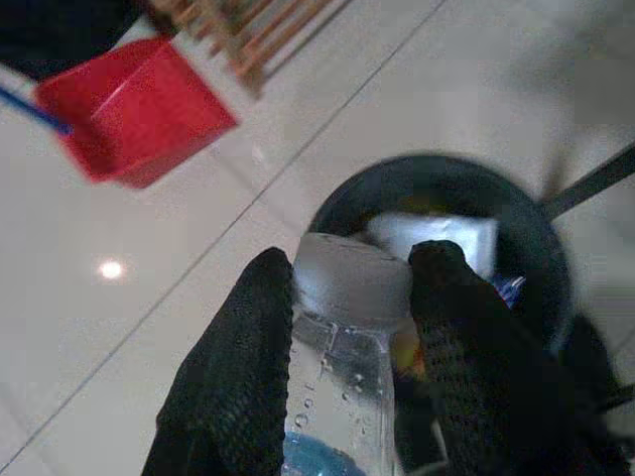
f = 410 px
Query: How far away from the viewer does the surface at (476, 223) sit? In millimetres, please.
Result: Roughly 472 mm from the viewpoint.
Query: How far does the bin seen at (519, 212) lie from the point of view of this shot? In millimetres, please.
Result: I'd say 417 mm.
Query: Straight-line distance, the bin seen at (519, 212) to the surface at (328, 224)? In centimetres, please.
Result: roughly 19.7 cm
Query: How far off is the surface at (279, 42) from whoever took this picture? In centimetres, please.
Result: It's roughly 66.9 cm from the lens.
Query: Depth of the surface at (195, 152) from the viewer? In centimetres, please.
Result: About 72.8 cm.
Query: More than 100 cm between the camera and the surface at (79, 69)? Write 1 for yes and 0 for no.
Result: 0
